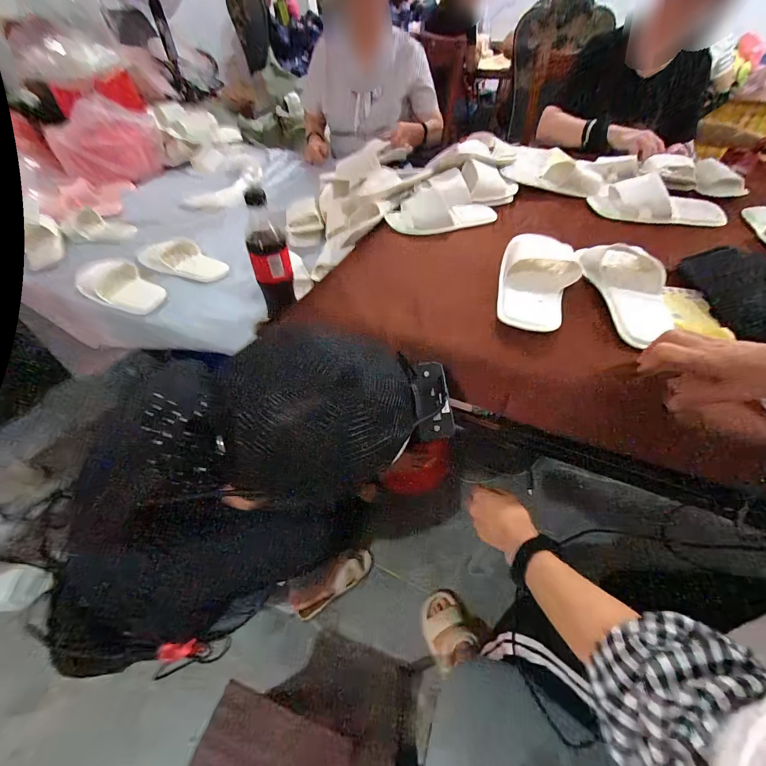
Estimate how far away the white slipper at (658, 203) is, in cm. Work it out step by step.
Edge pixels: (586, 202), (722, 209)
Real size parallel to the image plane ≈ 30.3 cm
Apparent size = √((722 − 586)² + (209 − 202)²) = 136 px
Focal length ≈ 350 px
Depth = focal length × real size / apparent size = 350 × 30.3 / 136 = 78.0 cm
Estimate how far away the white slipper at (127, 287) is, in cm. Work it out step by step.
Edge pixels: (78, 271), (166, 299)
Real size parallel to the image plane ≈ 19.2 cm
Apparent size = √((166 − 78)² + (299 − 271)²) = 92 px
Depth = focal length × real size / apparent size = 350 × 19.2 / 92 = 73.0 cm
